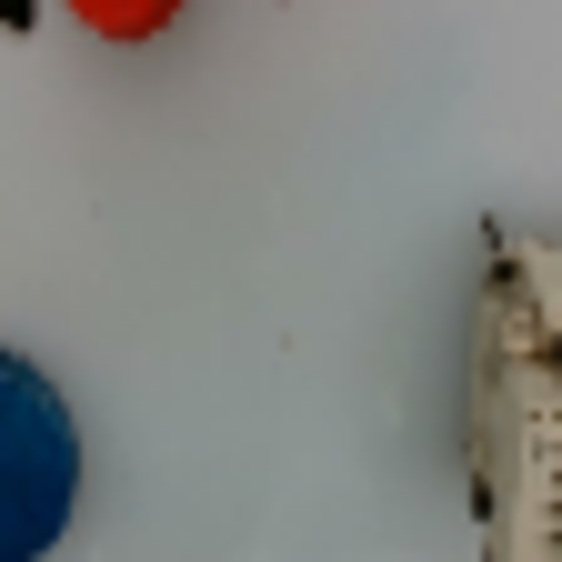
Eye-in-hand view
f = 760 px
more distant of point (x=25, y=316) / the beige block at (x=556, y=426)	Point (x=25, y=316)
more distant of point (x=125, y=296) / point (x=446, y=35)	Point (x=125, y=296)
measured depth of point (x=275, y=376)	33cm
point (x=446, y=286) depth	31cm
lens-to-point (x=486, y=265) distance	31cm
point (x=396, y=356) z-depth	32cm
